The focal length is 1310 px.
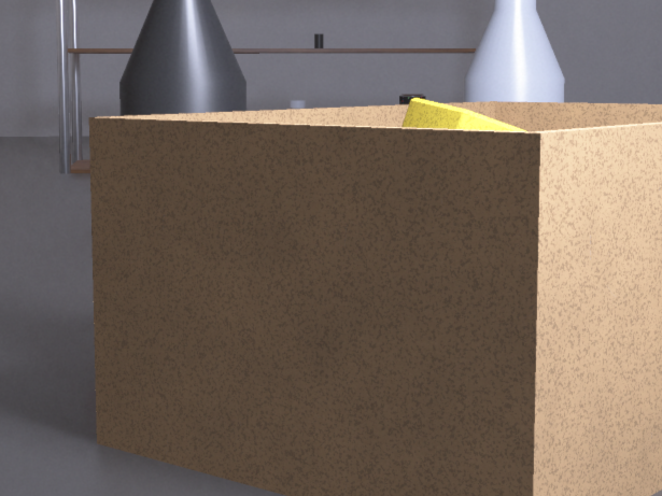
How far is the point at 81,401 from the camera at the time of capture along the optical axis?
2.516 feet

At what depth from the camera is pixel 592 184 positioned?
0.532 metres

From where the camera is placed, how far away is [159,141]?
2.059ft

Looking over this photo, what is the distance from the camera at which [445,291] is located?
1.744 feet

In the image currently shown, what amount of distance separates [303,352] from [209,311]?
2.33 inches

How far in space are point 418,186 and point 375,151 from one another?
2.6 centimetres

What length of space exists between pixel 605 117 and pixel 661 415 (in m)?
0.331

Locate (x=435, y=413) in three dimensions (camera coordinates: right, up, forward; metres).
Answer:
(0.043, -0.069, 0.541)

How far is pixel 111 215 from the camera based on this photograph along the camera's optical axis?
655 mm

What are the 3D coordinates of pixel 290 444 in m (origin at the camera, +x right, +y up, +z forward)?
(-0.019, -0.090, 0.595)

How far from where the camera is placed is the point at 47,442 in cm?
68.3

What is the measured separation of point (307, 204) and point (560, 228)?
0.117m

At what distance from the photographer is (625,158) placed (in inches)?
21.76

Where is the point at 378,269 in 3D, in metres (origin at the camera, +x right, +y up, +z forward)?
(0.020, -0.009, 0.552)

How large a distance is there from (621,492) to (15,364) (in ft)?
1.455

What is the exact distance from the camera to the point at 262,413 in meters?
0.604

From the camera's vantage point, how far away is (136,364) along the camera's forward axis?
65.6cm
